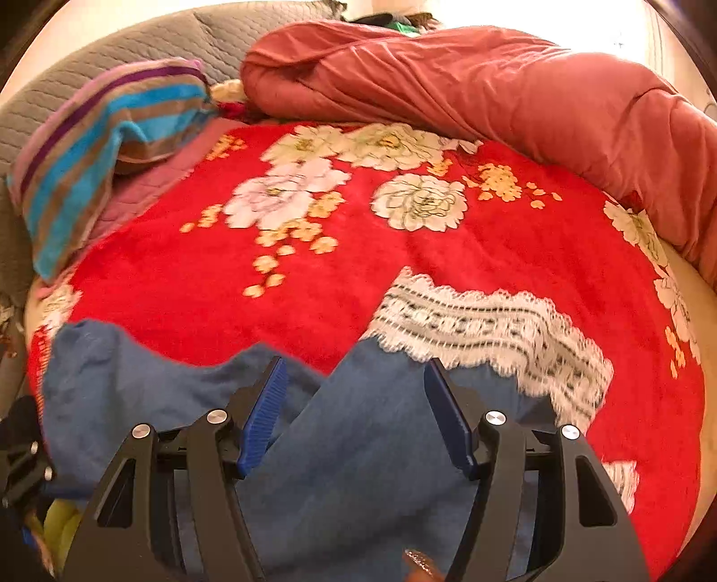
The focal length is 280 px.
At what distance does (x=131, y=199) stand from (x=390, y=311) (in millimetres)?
604

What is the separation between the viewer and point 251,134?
1.656 feet

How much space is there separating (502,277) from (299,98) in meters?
0.58

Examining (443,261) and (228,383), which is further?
(443,261)

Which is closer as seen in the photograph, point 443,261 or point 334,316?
point 334,316

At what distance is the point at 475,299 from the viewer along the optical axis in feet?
0.61

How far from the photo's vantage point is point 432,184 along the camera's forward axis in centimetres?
30.1

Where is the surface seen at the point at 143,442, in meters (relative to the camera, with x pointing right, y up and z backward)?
(-0.062, -0.043, -0.054)

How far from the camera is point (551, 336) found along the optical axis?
0.499 ft

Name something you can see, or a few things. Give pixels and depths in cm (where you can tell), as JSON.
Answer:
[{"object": "grey quilted cushion", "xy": [134, 40]}, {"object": "blue cloth", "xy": [358, 447], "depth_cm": 13.1}, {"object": "rolled coral duvet", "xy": [493, 90], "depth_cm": 29.9}, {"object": "striped towel", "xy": [112, 134]}]

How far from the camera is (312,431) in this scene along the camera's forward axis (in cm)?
13.2

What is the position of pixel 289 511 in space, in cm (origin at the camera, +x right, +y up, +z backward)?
(-3.4, -11.2, -10.7)

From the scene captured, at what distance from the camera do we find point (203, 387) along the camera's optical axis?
6.26 inches

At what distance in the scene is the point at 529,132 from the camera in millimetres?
302

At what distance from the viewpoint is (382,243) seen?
0.822 feet

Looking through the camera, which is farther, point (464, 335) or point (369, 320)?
point (369, 320)

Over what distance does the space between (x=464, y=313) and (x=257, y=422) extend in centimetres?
15.0

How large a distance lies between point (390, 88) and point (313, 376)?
0.48 metres
